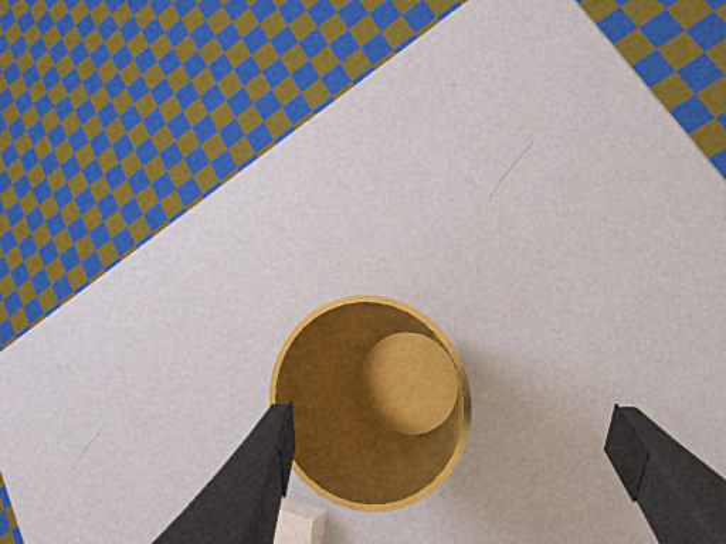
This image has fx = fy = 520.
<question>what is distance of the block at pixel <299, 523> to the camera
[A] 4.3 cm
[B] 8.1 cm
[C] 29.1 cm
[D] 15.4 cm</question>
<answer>C</answer>
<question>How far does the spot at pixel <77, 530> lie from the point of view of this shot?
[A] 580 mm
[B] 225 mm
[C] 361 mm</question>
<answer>C</answer>
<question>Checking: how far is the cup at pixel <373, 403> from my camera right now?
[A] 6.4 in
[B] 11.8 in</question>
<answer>B</answer>
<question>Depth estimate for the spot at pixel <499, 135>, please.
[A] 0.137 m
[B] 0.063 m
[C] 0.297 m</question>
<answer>C</answer>
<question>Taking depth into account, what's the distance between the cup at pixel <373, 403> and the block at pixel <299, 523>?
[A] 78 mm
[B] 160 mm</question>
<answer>A</answer>
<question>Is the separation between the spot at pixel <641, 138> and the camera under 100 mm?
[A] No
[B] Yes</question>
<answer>A</answer>
